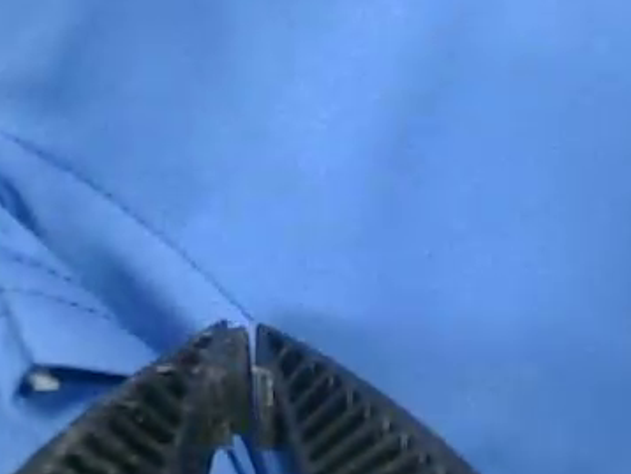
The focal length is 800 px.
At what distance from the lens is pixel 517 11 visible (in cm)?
12.8

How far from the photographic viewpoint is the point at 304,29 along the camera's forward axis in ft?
0.41

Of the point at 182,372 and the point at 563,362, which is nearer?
the point at 182,372

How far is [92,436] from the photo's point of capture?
0.329ft

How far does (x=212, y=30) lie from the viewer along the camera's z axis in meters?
0.12

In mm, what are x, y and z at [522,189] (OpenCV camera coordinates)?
(35, -8, 136)

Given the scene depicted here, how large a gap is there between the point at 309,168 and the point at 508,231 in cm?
3.6

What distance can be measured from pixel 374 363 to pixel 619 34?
67 mm

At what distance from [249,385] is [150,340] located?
20mm

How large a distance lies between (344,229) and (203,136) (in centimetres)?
2.8

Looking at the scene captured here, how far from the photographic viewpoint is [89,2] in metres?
0.12

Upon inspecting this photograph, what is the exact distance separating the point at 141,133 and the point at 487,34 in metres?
0.06

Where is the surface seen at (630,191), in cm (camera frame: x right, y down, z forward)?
(5.3, -0.8, 13.7)

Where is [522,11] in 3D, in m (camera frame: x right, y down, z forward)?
(0.033, -0.036, 0.128)

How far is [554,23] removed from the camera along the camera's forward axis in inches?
5.07

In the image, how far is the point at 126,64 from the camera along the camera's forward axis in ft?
0.41

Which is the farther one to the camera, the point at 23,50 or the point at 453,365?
the point at 453,365

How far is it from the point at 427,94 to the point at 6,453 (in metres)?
0.09

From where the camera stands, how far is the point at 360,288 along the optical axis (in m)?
0.14

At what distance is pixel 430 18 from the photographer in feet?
0.42
